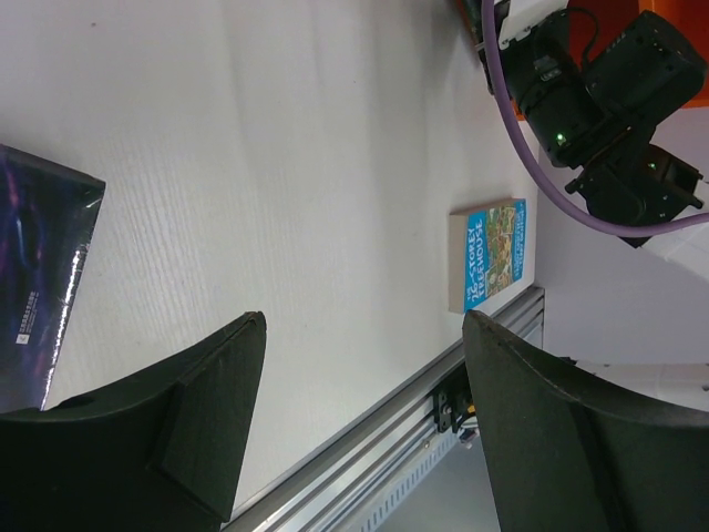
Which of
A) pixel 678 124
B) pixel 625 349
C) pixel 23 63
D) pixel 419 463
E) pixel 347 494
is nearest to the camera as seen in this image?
pixel 23 63

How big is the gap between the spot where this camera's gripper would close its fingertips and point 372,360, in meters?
0.327

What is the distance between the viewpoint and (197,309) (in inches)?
11.89

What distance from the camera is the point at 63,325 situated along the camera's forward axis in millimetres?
208

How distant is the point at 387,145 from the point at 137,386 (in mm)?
386

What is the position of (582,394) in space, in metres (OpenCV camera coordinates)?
(0.040, 0.023, 0.078)

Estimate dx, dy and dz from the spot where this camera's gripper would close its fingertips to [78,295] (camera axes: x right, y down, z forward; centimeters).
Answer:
(-16.2, -0.3, 9.5)

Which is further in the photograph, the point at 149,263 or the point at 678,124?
the point at 678,124

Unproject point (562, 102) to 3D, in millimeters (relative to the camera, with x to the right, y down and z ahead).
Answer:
(174, -142, 370)

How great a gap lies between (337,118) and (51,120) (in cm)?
21.6

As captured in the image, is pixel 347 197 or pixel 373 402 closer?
pixel 347 197

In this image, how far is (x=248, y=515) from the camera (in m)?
0.362

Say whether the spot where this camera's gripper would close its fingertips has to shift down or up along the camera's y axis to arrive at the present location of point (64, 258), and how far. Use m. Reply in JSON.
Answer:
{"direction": "up", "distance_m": 0.023}

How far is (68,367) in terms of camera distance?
0.804 ft

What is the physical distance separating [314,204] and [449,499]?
1.744 ft

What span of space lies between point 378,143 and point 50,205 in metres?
0.290

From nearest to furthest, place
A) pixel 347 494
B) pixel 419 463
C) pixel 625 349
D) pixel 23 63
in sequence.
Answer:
pixel 23 63, pixel 347 494, pixel 419 463, pixel 625 349

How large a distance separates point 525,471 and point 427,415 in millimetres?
505

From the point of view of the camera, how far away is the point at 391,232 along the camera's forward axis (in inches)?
18.14

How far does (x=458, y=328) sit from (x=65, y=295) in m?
0.494

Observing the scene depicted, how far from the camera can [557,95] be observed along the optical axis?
1.220 ft

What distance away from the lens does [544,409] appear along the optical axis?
81mm

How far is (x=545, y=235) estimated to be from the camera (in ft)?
2.700

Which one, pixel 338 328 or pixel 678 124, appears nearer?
pixel 338 328

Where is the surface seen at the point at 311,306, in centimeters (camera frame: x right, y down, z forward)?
(-4.3, 3.5, 38.5)

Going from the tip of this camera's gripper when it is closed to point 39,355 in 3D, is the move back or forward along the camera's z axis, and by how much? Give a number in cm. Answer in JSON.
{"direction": "forward", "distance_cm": 5.1}

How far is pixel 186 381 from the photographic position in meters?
0.087
